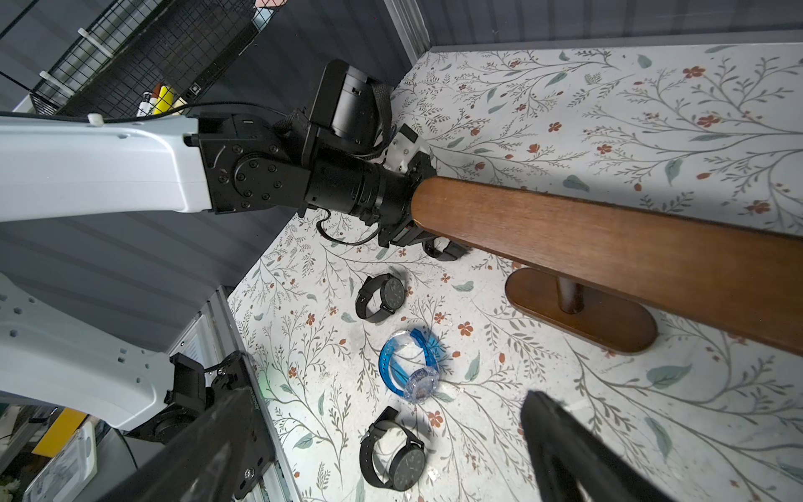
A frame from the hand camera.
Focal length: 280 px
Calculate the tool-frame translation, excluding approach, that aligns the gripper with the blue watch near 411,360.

1.0 in to the right, 7.3 in down

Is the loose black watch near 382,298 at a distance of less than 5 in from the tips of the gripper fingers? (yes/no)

no

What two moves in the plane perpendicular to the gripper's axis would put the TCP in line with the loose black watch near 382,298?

0.4 in to the left, 5.3 in down

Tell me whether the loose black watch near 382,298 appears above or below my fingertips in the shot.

above

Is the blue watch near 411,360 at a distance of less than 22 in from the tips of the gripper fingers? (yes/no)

yes

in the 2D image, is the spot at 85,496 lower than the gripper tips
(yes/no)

yes

